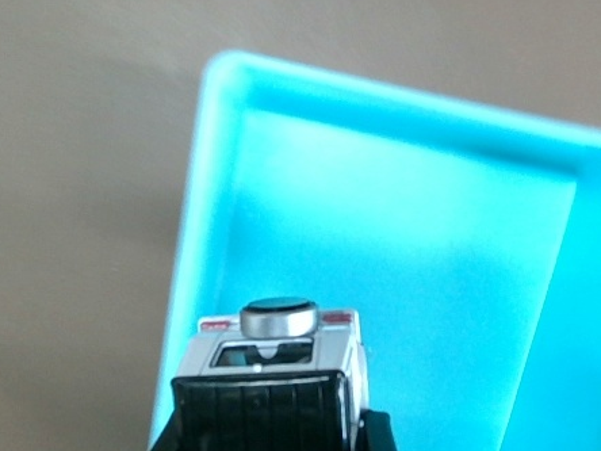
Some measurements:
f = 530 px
Question: What depth does the camera see the point at x=118, y=375 at? In m, please. Digits only.
Answer: 0.356

Question: From this vantage point, how far off is the point at x=67, y=297? In m, please. Digits only.
Answer: 0.347

Question: How far do you reckon the point at x=118, y=375 is from the point at x=64, y=29? In m, please. Digits only.
Answer: 0.223

Question: From this vantage point, how far off is the point at x=562, y=308? In m, please. Digits only.
Answer: 0.323

Question: How far does the point at x=64, y=29 lie from the point of view of this shot? In m, please. Digits only.
Answer: 0.324

Question: Estimate the camera's range to the point at x=574, y=293. In m, please. Digits only.
Answer: 0.314

